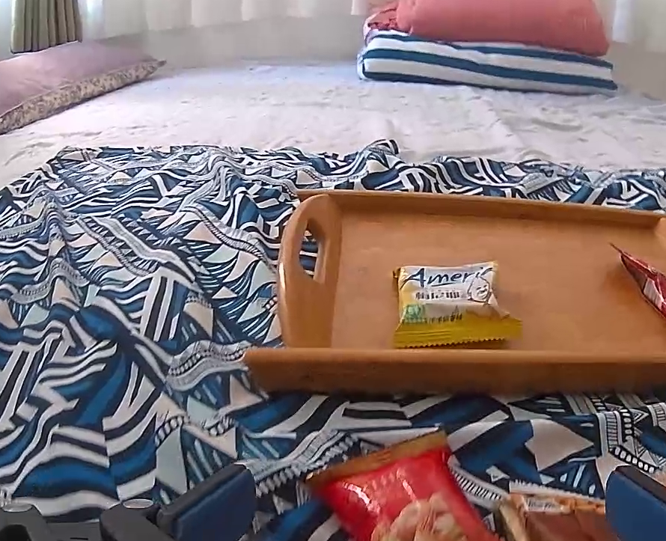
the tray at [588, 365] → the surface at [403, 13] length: 1.263 metres
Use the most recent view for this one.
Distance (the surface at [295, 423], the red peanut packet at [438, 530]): 0.114 metres
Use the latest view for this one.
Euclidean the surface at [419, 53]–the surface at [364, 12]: 0.394 metres
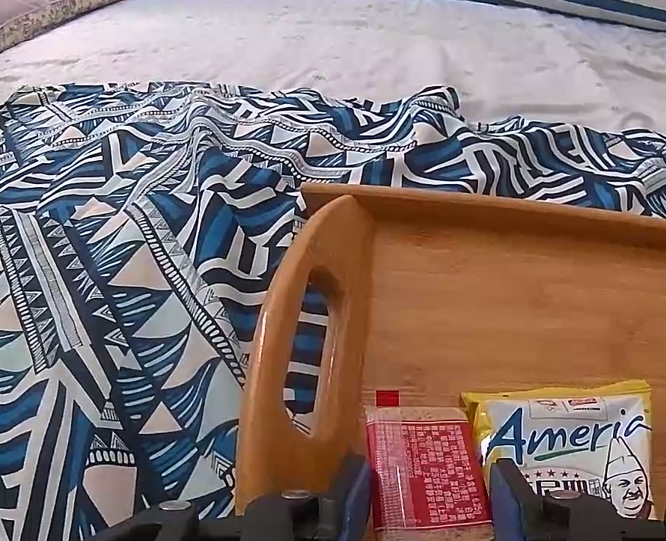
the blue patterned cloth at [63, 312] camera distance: 0.254 metres
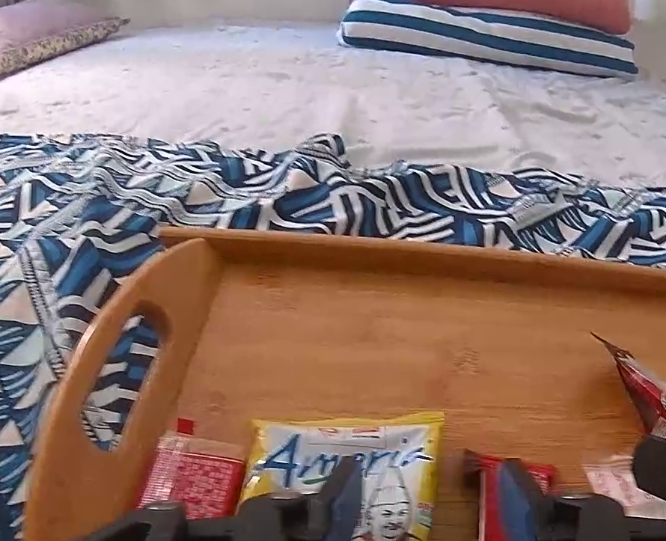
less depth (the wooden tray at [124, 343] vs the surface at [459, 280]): the wooden tray at [124, 343]
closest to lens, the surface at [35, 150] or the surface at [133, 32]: the surface at [35, 150]
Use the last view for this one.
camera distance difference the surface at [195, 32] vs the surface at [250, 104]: 0.576 metres
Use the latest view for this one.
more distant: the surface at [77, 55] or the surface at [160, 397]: the surface at [77, 55]
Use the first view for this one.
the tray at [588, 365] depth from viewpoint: 0.272 metres
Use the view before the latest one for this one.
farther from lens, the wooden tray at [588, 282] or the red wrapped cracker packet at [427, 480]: the wooden tray
